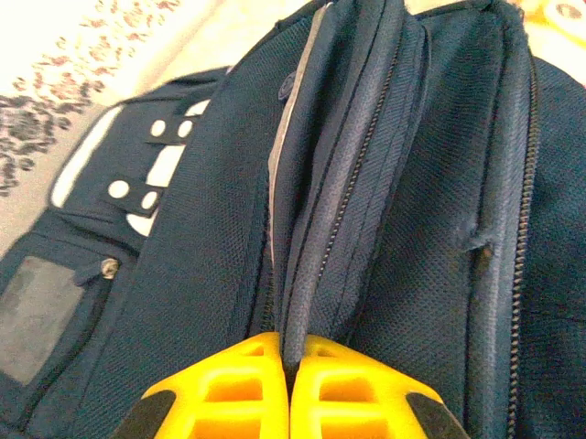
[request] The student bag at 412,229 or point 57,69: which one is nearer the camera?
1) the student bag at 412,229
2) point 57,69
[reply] 1) the student bag at 412,229
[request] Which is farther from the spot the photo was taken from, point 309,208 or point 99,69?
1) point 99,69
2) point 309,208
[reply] 1) point 99,69
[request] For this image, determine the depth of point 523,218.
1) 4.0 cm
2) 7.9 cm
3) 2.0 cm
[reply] 2) 7.9 cm
